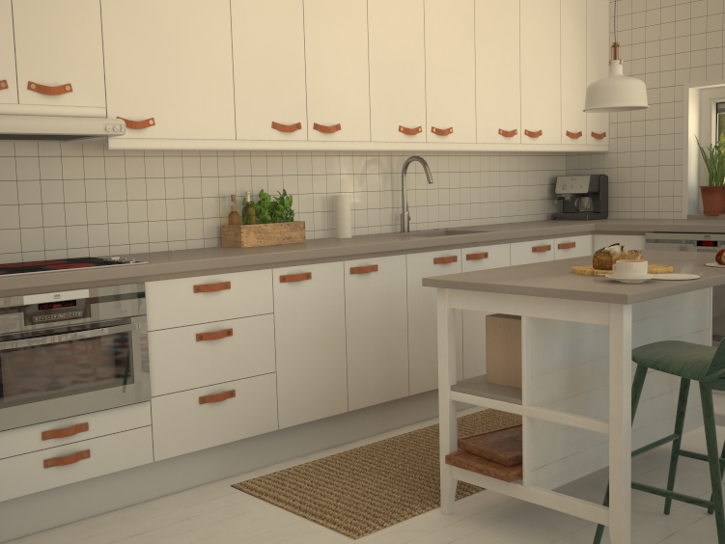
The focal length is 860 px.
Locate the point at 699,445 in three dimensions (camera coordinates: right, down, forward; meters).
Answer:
(1.50, 0.77, 3.88)

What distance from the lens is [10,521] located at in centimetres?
292

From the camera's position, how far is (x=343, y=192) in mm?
4569

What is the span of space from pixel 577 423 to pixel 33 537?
1.90 meters

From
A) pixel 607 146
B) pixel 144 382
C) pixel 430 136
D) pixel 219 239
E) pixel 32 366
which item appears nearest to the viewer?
pixel 32 366

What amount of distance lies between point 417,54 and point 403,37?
0.13 metres

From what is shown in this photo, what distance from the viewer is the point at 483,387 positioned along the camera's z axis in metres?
3.02

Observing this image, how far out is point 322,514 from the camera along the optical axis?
3.11 meters

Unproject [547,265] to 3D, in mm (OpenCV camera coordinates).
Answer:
(717, -24, 3356)

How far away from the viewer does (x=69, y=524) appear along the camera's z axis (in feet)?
10.1

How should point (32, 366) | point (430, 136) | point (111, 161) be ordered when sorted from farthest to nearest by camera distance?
point (430, 136) > point (111, 161) > point (32, 366)

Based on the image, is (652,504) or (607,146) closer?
(652,504)

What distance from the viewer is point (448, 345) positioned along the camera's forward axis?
3036 mm

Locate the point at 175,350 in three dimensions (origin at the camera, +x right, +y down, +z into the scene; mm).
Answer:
(-723, 304, 3274)

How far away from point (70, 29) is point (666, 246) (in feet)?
10.9

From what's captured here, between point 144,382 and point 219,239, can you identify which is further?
point 219,239

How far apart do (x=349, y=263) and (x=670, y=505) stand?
1642mm

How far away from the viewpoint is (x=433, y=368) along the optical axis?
430 centimetres

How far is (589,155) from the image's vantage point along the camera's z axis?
5803mm

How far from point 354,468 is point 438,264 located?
1.17 m

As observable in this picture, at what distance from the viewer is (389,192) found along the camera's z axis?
4.80m

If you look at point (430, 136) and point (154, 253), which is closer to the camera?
point (154, 253)

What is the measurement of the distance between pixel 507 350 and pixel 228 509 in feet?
3.93
